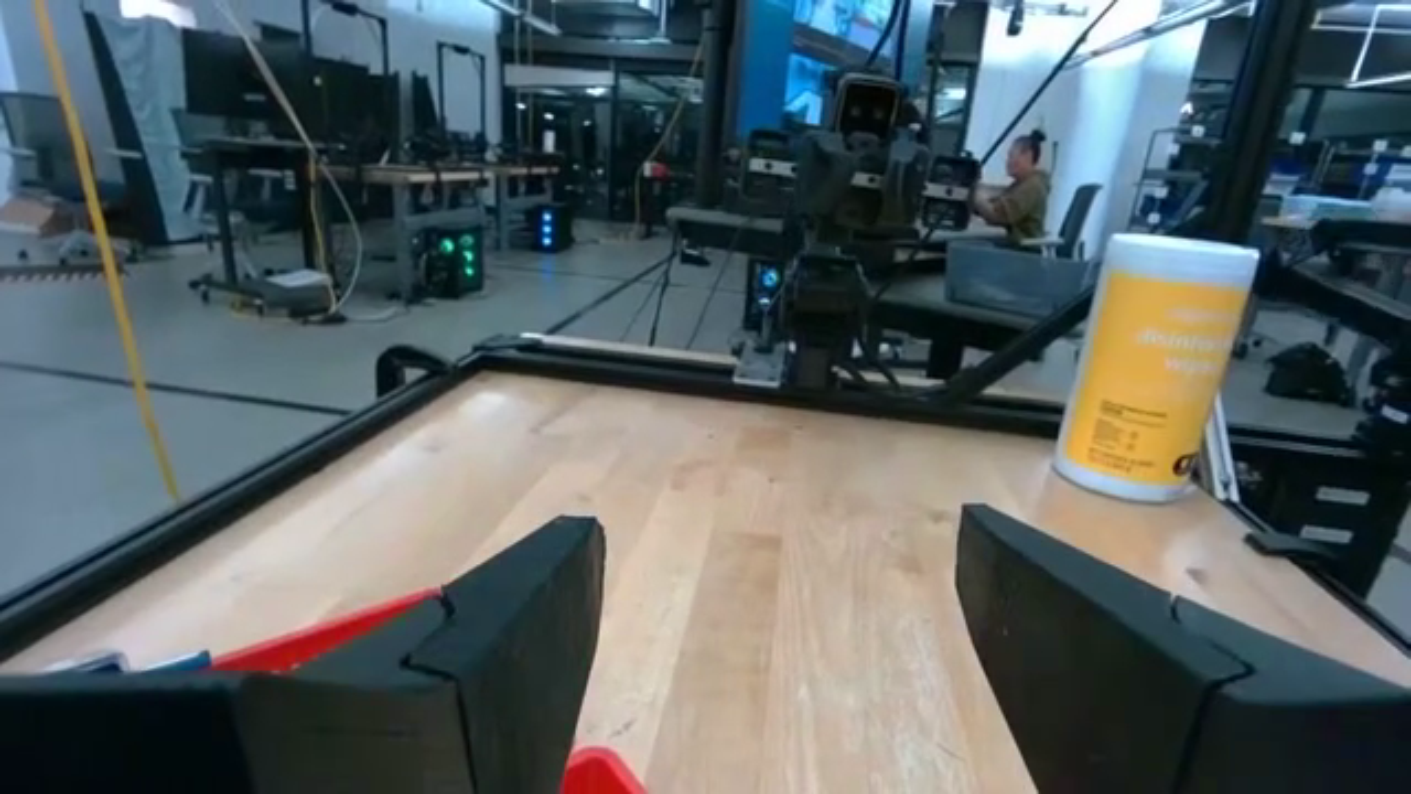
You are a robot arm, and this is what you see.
Q: Compute the depth of the yellow canister in camera coordinates. In cm, please. Roughly is fine. Spell it out.
A: fifty-six centimetres
Q: How long is the yellow canister in reality in cm? Roughly is fine. Spell it out.
A: twenty-one centimetres
